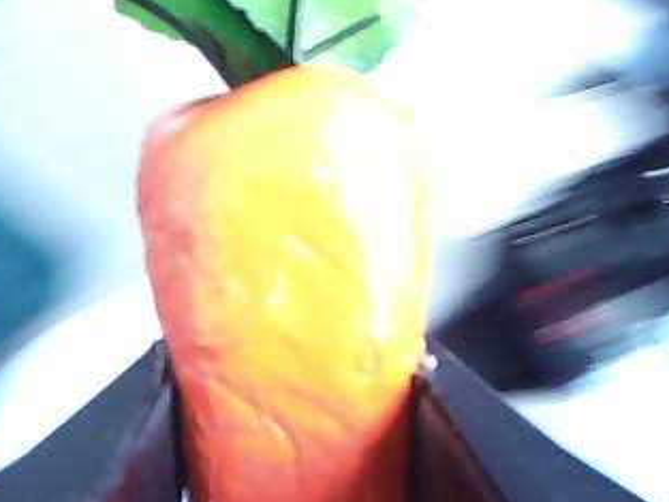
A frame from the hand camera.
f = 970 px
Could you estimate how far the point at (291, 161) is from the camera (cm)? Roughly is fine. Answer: It's 10 centimetres away.
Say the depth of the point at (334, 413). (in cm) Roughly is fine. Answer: It's roughly 11 centimetres from the lens.
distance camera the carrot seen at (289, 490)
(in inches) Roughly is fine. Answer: About 4 inches.
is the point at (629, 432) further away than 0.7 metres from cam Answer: nope
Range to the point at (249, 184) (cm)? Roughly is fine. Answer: About 10 centimetres from the camera.
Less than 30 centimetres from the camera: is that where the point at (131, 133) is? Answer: nope
